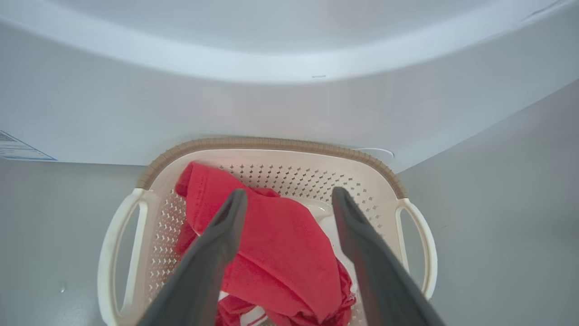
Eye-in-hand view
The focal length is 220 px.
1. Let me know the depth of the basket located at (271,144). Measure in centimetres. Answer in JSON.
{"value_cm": 24.4}
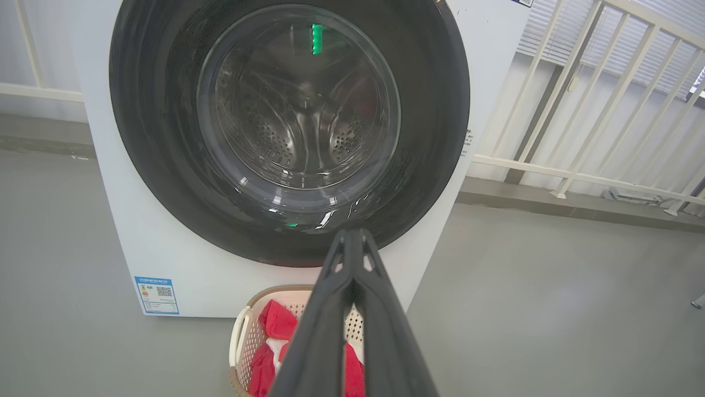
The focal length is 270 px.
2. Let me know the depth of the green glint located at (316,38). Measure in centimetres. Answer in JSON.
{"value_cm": 34.8}
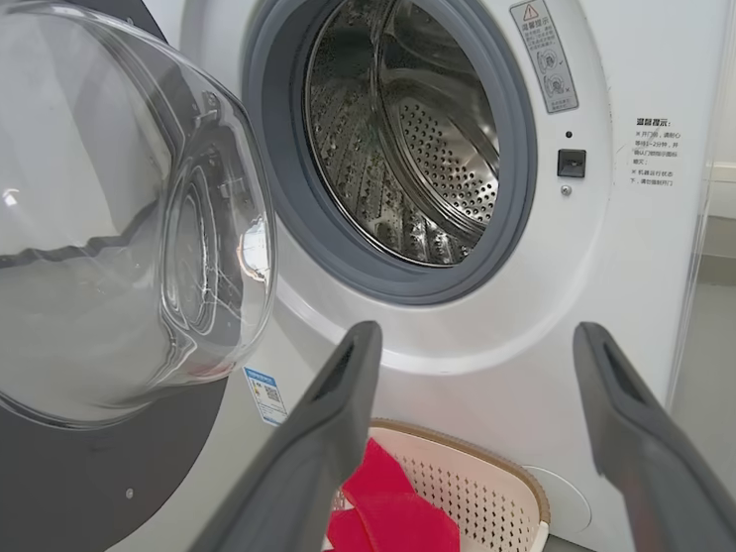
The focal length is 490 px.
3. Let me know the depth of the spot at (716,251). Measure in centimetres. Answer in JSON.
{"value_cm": 88.9}
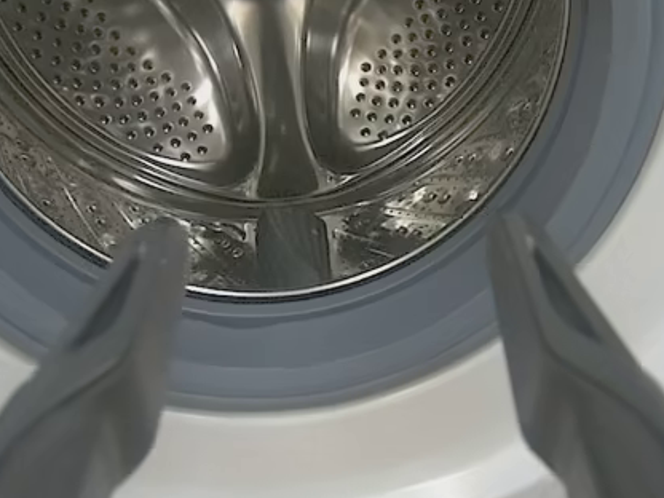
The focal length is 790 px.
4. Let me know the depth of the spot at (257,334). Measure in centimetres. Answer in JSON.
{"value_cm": 39.4}
